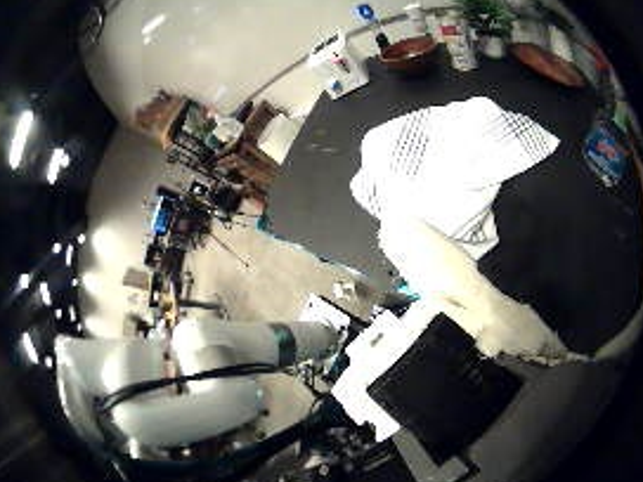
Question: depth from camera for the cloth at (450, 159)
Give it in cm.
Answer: 23.4 cm

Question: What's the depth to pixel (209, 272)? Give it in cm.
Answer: 282.8 cm

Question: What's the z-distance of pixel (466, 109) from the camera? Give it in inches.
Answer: 8.3 in

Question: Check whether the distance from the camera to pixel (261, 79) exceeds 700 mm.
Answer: yes

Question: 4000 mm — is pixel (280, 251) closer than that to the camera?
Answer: yes

